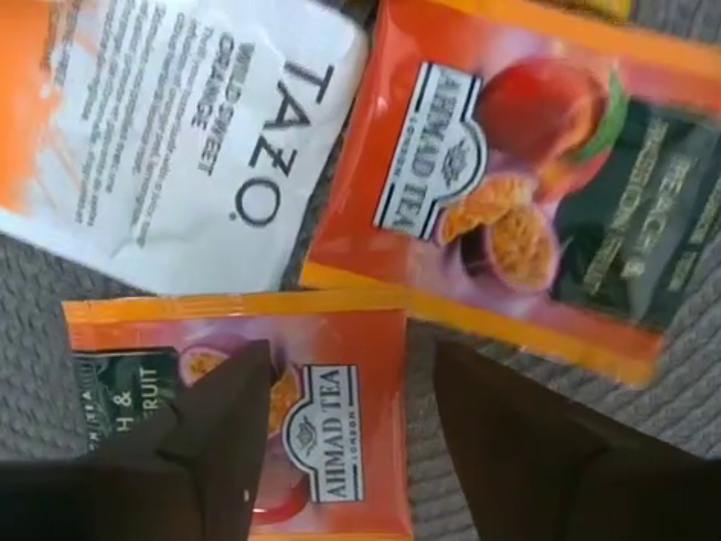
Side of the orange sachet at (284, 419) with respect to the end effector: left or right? left
